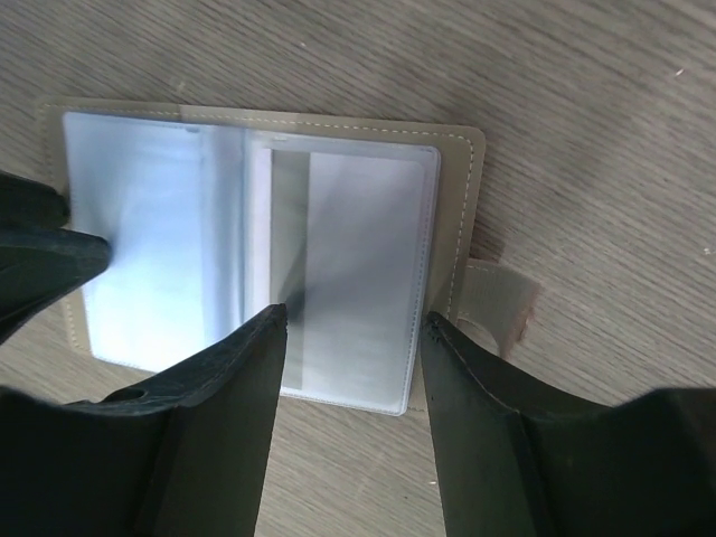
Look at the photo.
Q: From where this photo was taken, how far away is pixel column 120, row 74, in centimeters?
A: About 15.0 cm
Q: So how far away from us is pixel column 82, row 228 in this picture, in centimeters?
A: About 16.2 cm
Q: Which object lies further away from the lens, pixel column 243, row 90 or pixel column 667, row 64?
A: Pixel column 243, row 90
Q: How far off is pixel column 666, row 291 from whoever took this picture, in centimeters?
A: About 13.6 cm
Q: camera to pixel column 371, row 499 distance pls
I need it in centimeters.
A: About 18.3 cm
